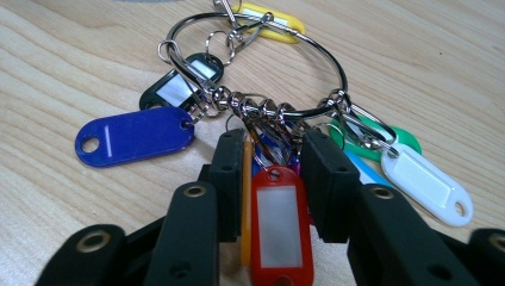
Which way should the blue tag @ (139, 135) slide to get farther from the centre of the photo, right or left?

left

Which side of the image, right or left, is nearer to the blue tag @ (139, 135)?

left

